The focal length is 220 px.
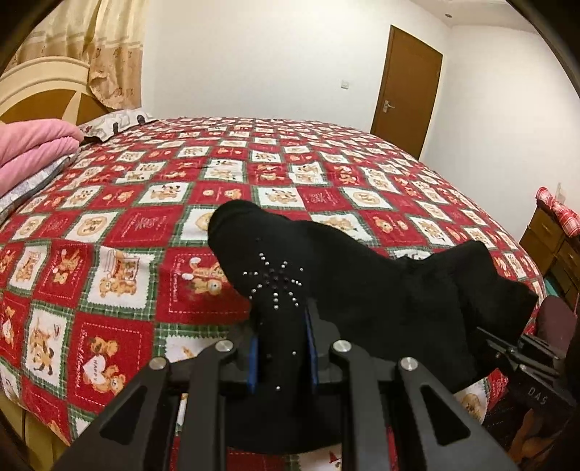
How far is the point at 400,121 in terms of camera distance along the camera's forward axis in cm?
215.4

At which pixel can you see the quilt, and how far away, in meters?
(108, 254), 0.195 meters

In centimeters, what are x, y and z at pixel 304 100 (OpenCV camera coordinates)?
(22.3, -153.6, 195.4)

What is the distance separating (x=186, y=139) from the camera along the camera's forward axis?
0.627 metres

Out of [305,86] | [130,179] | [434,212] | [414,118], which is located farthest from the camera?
[414,118]

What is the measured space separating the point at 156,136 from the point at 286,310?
0.897 metres

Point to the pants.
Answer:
(363, 290)

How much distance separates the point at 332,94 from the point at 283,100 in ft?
1.827

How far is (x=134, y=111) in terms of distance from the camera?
34.82 inches

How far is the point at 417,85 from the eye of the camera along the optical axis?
1.824 meters

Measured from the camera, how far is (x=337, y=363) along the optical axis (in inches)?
2.76

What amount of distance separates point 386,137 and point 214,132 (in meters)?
2.382

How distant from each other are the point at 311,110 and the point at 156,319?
2444 millimetres

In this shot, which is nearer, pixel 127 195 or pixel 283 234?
pixel 283 234

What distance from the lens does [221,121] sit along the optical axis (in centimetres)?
100.3

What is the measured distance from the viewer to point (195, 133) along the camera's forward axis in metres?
0.713

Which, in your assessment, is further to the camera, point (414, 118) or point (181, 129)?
point (414, 118)

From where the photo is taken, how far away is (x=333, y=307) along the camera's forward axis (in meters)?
0.131

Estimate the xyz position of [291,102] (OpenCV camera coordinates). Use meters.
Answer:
(0.085, -1.500, 1.942)
